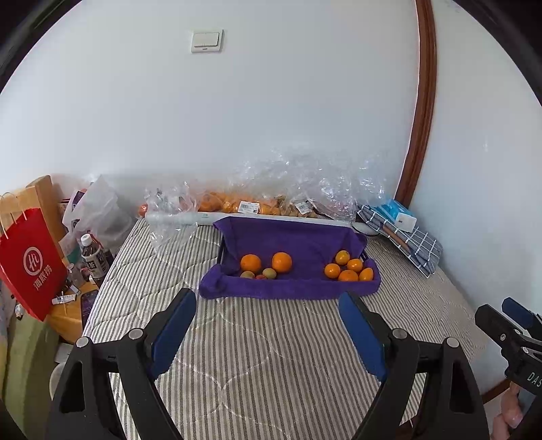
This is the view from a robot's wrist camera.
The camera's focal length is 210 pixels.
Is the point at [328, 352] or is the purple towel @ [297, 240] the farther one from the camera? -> The purple towel @ [297, 240].
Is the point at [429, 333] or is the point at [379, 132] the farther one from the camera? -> The point at [379, 132].
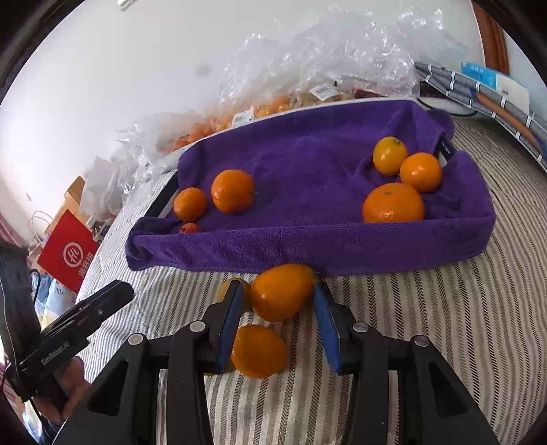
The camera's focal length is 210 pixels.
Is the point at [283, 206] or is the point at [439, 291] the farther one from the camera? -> The point at [283, 206].
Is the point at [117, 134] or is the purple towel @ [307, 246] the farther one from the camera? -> The point at [117, 134].
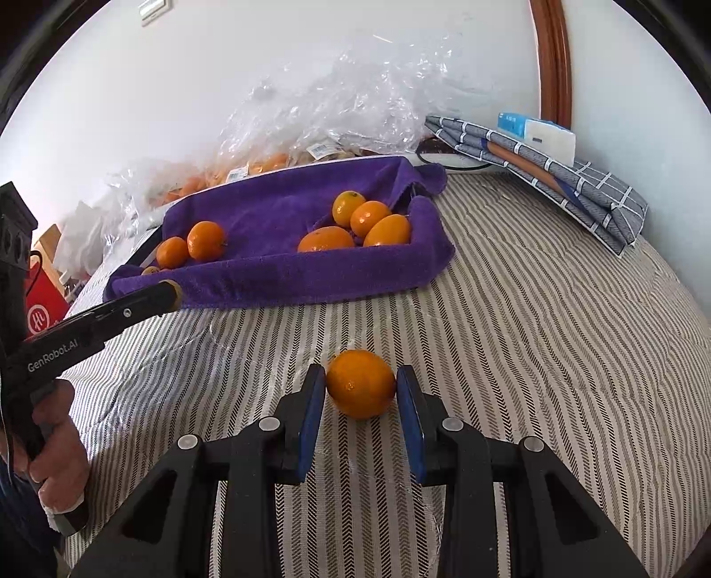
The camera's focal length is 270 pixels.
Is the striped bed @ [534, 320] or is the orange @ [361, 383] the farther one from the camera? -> The striped bed.
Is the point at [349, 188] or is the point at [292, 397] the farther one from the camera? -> The point at [349, 188].
